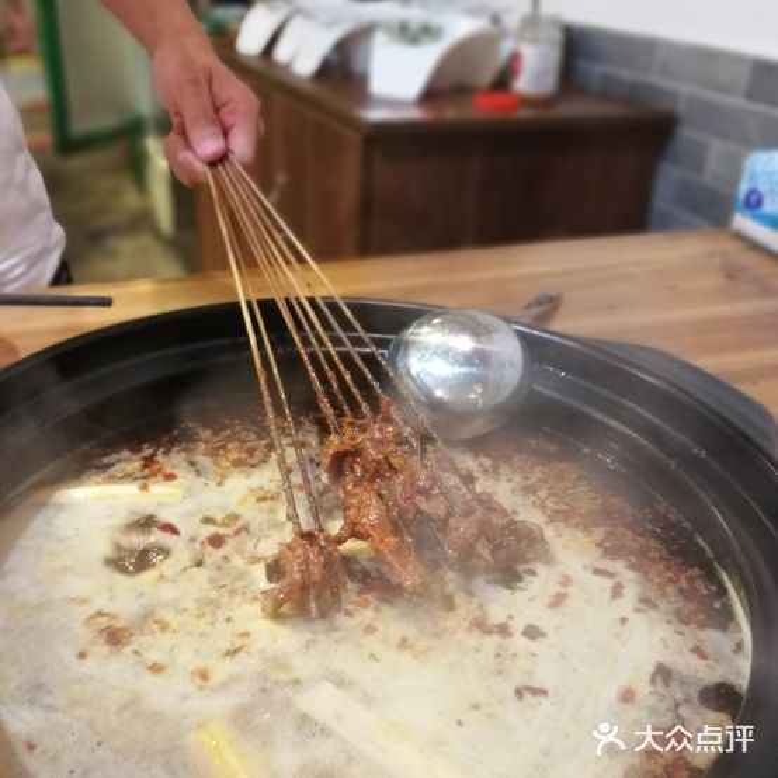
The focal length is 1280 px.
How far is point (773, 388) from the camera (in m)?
0.91
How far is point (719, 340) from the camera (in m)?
0.97
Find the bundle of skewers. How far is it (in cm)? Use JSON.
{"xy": [357, 433], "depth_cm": 82.1}
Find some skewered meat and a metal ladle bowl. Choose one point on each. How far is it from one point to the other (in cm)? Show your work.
Skewered meat: pixel (378, 531), depth ≈ 75.6 cm
Metal ladle bowl: pixel (461, 371), depth ≈ 84.2 cm
Difference across the image ≈ 11.0 cm
Depth difference = 84.2 − 75.6 = 8.6 cm
Total distance = √(difference across the image² + depth difference²) = √(11.0² + 8.6²) = 14.0 cm
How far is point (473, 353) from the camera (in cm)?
84.5
